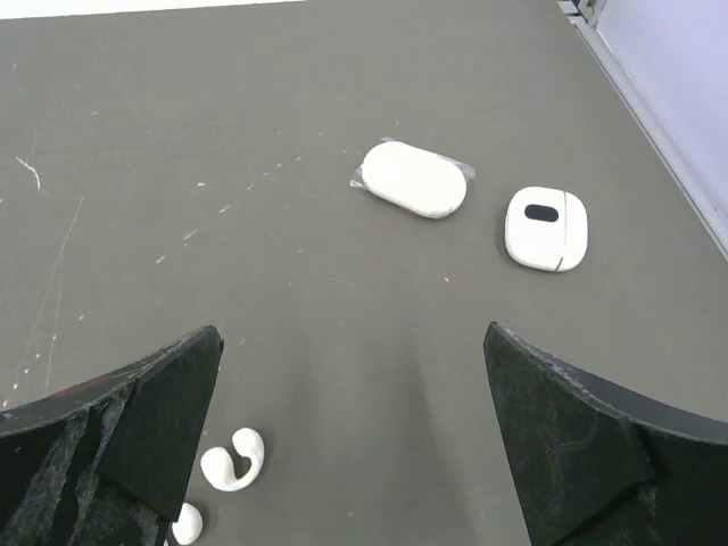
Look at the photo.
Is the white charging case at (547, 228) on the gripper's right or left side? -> Right, judging by the image.
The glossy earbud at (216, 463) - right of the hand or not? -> no
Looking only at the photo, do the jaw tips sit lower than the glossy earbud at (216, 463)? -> No.
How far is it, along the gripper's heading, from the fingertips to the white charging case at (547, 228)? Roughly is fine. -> 10 centimeters along the approach axis.
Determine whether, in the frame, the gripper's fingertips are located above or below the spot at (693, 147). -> The gripper's fingertips appear below the spot at (693, 147) in the frame.
